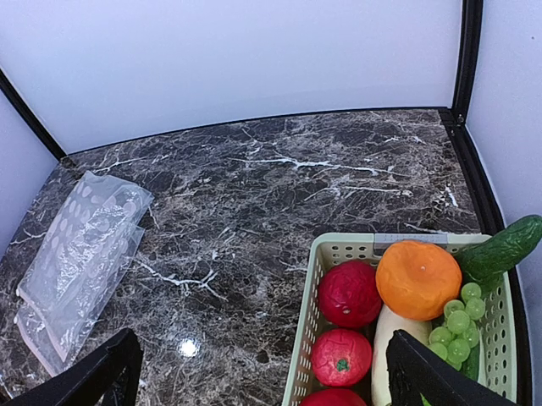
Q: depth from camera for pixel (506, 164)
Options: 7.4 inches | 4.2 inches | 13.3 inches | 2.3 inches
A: 13.3 inches
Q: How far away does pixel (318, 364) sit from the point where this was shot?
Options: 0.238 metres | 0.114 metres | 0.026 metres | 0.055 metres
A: 0.238 metres
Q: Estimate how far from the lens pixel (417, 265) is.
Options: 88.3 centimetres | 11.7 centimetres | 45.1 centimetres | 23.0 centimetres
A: 23.0 centimetres
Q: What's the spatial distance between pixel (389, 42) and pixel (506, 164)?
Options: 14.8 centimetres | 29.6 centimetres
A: 29.6 centimetres
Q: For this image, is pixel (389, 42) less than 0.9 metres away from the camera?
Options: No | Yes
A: Yes
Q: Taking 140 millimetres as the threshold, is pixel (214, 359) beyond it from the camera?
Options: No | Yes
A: Yes
